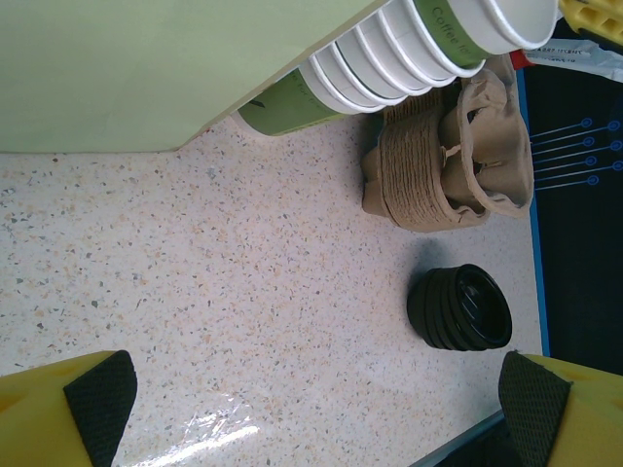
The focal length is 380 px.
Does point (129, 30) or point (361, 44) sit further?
point (361, 44)

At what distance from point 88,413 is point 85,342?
0.166m

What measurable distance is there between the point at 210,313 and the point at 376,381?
7.69 inches

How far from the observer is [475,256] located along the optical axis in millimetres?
544

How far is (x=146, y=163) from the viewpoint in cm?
24.9

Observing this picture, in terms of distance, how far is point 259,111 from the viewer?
10.69 inches

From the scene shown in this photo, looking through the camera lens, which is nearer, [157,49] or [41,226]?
[157,49]

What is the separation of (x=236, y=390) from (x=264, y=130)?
7.73 inches

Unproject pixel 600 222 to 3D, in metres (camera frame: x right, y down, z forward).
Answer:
(0.525, -0.019, 0.681)

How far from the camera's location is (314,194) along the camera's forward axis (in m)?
0.347

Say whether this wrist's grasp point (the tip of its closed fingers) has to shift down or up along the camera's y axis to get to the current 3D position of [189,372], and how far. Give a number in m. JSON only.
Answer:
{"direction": "down", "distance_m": 0.060}

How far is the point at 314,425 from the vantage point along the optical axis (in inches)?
12.60

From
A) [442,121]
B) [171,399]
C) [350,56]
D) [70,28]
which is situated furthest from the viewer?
[442,121]

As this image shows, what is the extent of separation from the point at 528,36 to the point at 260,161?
203 mm

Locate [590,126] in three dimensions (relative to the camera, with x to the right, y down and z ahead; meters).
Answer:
(0.521, -0.198, 0.700)

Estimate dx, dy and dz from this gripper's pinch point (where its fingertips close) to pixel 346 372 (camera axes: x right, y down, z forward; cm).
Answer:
(3.1, 9.5, 25.7)

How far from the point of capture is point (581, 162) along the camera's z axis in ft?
2.319

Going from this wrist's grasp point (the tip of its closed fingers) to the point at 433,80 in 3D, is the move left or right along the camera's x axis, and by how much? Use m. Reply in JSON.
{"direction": "right", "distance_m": 0.064}

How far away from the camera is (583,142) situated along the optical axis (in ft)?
2.322

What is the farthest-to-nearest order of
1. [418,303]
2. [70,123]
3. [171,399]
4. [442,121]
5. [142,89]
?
[418,303] → [442,121] → [171,399] → [70,123] → [142,89]

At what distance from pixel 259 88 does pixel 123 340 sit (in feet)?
0.557

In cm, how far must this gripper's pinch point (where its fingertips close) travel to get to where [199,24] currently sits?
10.4

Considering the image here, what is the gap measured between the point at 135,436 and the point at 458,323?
0.967 ft

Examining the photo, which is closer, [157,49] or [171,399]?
[157,49]

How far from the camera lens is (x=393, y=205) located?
1.101ft

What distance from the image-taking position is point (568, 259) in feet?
2.343

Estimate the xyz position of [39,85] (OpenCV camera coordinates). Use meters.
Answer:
(-0.094, -0.051, 0.130)
